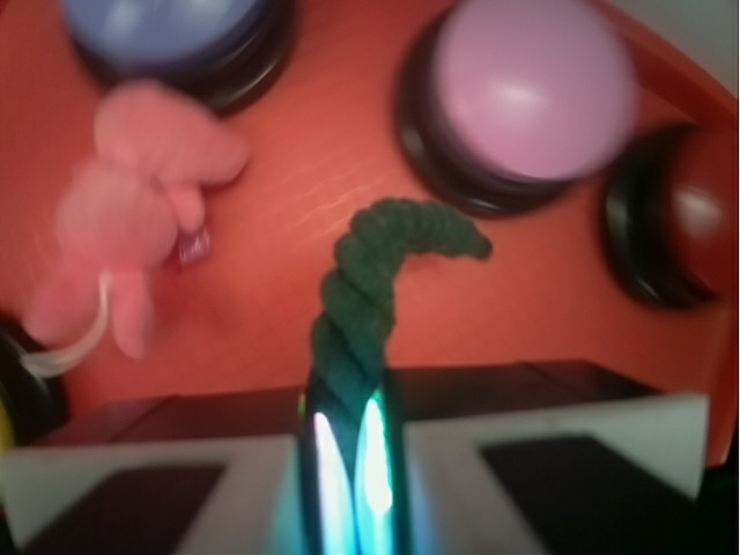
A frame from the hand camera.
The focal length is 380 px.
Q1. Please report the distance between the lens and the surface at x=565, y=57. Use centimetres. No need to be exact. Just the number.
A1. 12

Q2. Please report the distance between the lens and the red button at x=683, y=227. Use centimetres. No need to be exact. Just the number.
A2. 13

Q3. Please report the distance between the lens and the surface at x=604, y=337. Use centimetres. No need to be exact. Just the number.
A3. 17

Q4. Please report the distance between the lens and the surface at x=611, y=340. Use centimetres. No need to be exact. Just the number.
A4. 17

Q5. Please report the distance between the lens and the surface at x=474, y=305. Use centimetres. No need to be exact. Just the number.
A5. 16

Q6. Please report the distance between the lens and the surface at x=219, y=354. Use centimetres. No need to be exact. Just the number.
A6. 15

